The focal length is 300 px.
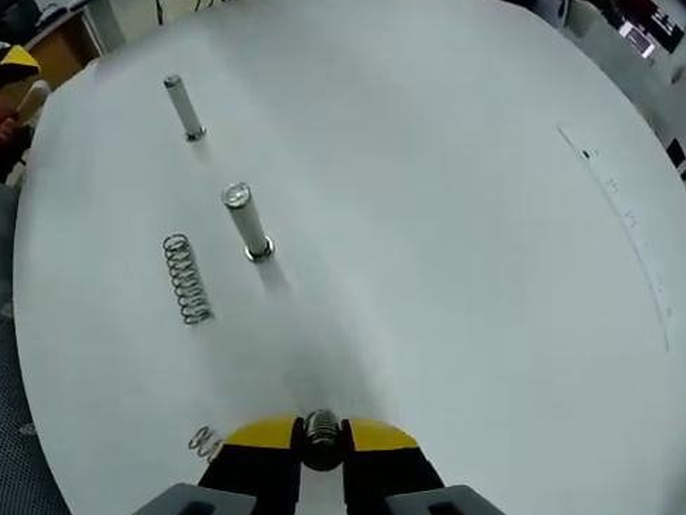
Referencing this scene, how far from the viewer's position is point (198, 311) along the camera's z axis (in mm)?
150

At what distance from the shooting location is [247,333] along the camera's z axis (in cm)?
14.9

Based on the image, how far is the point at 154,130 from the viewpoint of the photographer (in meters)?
0.202

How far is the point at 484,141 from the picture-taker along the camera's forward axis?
0.221m

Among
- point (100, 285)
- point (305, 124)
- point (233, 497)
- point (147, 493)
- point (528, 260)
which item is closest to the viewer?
point (233, 497)

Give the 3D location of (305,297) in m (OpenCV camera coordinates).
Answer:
(-0.020, 0.021, 0.159)

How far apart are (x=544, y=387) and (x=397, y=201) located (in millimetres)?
157

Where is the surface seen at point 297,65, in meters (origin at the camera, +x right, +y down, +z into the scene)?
(-0.038, -0.184, 0.241)

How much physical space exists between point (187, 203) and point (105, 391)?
133 mm

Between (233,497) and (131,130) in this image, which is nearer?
(233,497)

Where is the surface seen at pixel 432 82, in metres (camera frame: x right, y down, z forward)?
(0.090, -0.172, 0.248)

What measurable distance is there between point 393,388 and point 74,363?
0.204 meters

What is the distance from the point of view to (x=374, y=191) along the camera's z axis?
0.189m

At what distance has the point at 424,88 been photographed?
24.2 centimetres

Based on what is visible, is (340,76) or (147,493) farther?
(340,76)

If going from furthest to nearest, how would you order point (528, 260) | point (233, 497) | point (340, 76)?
point (340, 76) > point (528, 260) > point (233, 497)

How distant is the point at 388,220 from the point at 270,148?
0.314 ft

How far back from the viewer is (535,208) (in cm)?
20.1

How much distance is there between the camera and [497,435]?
0.451 ft

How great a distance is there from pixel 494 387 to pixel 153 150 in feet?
0.959

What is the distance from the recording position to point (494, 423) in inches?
5.52

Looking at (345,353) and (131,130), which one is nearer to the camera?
(345,353)

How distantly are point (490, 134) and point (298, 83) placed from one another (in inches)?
6.73
